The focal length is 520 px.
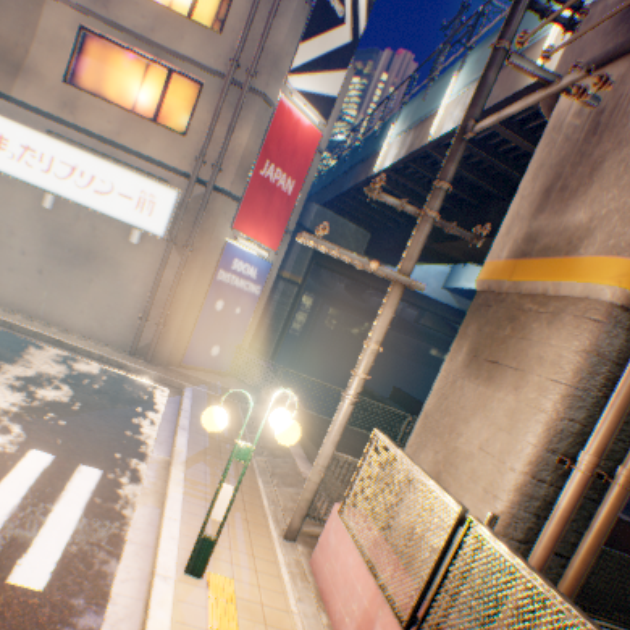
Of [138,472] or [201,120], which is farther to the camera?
[201,120]

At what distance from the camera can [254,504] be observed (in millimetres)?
8190

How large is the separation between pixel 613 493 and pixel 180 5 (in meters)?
16.8

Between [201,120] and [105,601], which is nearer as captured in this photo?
[105,601]

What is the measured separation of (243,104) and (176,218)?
3.83 m

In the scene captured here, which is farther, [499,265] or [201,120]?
[201,120]

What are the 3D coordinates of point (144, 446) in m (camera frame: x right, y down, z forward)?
(-3.25, 2.51, 9.28)

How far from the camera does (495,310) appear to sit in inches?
323

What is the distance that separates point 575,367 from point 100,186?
13778mm

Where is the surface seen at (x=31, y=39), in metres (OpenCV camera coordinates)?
(-8.05, -7.64, 14.99)

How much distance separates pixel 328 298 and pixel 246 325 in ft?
197

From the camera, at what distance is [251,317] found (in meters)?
19.1

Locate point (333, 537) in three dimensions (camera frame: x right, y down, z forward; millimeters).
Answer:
(233, 2919, 6485)

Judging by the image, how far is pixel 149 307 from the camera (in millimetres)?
15799

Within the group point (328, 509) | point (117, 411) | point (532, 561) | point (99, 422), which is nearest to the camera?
point (532, 561)

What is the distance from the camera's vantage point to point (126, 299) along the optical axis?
1597 cm

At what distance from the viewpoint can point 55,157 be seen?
15.1m

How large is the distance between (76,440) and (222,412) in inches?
174

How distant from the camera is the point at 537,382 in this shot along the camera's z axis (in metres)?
6.64

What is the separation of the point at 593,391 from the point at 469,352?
222 centimetres

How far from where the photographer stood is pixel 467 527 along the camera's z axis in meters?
3.95

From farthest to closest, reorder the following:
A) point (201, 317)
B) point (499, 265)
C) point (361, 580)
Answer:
point (201, 317) → point (499, 265) → point (361, 580)

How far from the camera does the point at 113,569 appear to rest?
528 cm
